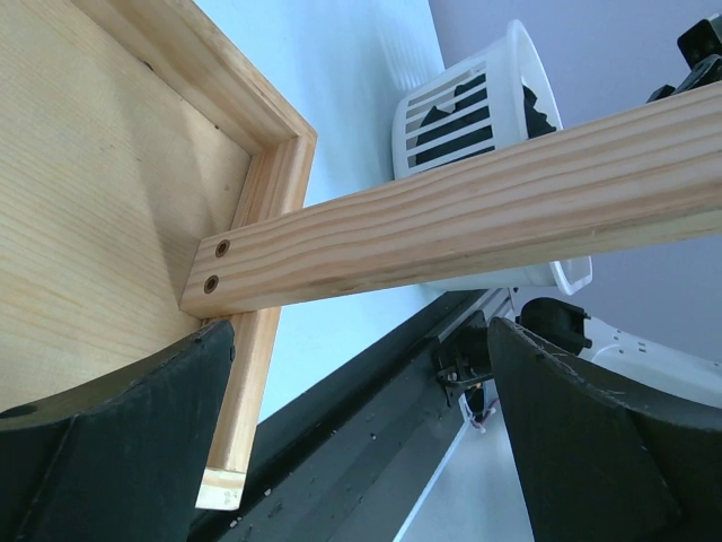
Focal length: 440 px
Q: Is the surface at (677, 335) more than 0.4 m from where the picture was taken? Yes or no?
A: Yes.
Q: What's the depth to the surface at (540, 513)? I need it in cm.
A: 10.6
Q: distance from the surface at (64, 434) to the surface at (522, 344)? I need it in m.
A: 0.101
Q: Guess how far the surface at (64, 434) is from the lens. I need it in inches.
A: 2.6
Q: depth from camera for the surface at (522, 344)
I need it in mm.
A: 117
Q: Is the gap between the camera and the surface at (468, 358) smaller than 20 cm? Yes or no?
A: No.
